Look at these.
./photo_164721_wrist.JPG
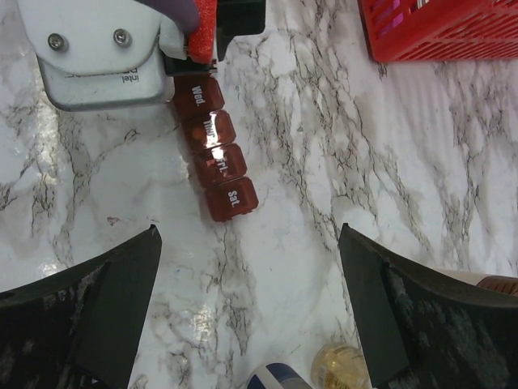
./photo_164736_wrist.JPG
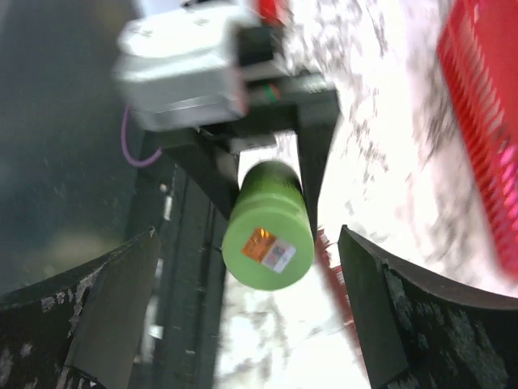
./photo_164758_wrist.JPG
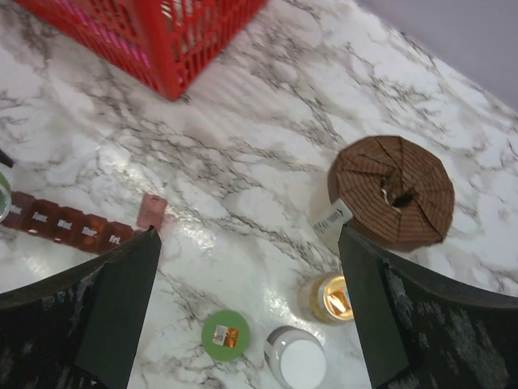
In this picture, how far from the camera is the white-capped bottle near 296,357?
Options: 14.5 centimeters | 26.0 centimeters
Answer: 26.0 centimeters
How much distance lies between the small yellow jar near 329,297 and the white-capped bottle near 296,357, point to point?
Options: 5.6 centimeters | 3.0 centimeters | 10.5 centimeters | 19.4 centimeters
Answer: 5.6 centimeters
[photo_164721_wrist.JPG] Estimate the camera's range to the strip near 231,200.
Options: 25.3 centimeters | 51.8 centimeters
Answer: 25.3 centimeters
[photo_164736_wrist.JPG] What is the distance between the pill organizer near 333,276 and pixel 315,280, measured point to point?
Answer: 3.2 centimeters
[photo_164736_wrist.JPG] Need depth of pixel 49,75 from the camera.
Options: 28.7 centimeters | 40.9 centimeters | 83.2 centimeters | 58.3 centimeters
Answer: 58.3 centimeters
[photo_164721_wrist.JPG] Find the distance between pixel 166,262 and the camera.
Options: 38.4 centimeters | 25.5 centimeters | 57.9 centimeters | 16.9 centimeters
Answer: 25.5 centimeters
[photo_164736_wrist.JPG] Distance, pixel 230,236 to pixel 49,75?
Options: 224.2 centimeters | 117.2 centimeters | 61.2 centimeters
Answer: 61.2 centimeters
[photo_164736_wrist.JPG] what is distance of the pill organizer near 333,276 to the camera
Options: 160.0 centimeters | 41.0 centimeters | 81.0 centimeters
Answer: 41.0 centimeters
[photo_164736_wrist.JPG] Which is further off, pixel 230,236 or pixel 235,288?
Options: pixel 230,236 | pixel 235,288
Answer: pixel 235,288
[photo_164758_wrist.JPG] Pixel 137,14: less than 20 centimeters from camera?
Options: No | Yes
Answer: No
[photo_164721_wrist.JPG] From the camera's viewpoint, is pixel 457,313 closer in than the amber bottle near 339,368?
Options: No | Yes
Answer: Yes
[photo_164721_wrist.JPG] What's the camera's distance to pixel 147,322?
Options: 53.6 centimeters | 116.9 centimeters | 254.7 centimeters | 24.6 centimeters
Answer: 24.6 centimeters
